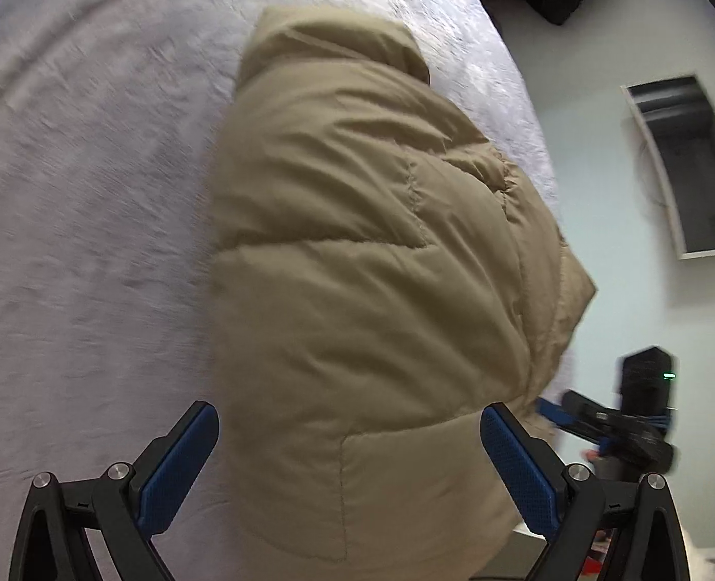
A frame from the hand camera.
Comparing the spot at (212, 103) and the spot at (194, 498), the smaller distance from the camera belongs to the spot at (194, 498).
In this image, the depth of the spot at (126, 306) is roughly 142 mm.
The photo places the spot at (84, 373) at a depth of 122 mm.
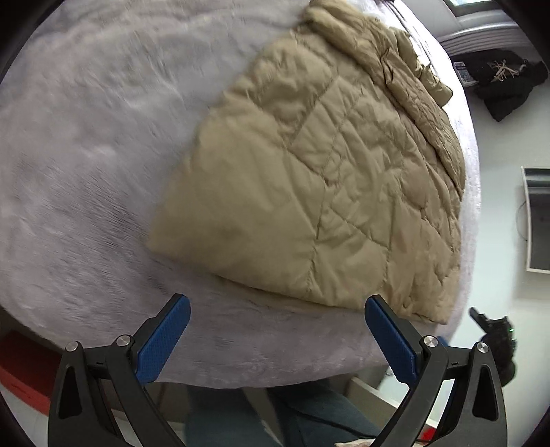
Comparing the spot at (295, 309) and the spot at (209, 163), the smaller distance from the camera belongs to the spot at (209, 163).
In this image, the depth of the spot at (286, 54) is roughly 155 mm.
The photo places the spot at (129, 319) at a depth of 126 mm.
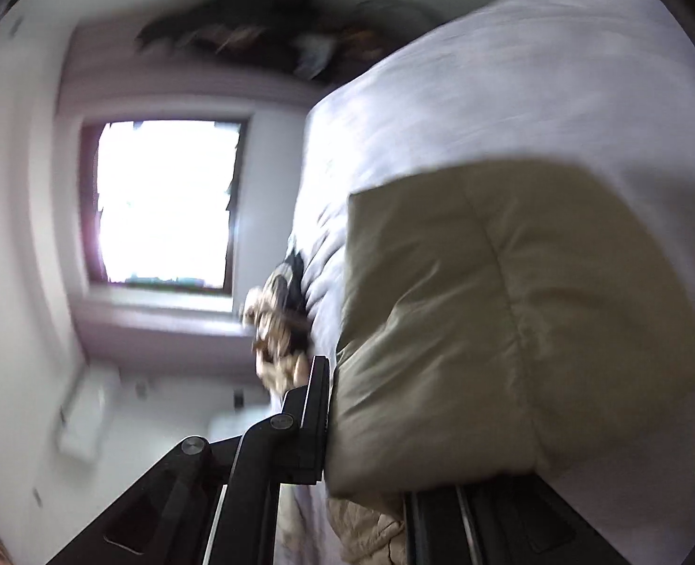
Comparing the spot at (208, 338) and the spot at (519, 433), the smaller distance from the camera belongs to the spot at (519, 433).
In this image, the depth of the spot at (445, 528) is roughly 39 mm.
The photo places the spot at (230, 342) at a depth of 2007 mm.
